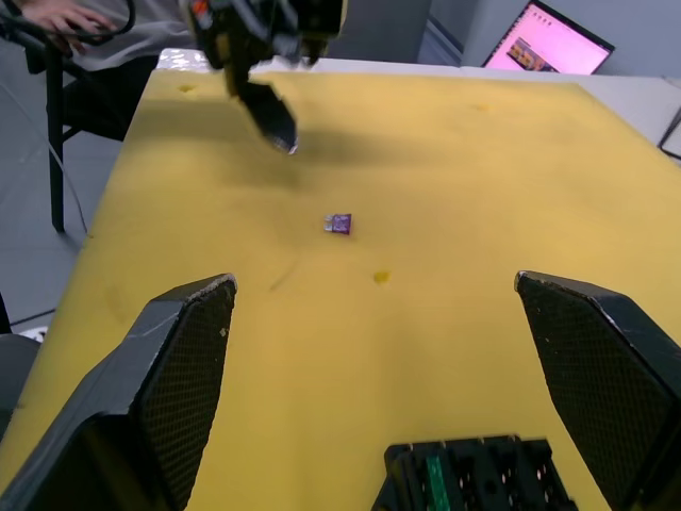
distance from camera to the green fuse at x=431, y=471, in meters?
Approximately 0.157 meters
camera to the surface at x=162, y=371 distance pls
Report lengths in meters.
Approximately 0.063 meters
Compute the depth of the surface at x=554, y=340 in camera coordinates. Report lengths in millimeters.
Approximately 88 millimeters
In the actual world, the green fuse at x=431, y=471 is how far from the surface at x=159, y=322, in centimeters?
Approximately 12.9 centimeters
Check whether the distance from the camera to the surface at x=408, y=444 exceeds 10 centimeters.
Yes
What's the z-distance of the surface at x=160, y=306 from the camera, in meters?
Approximately 0.073 meters
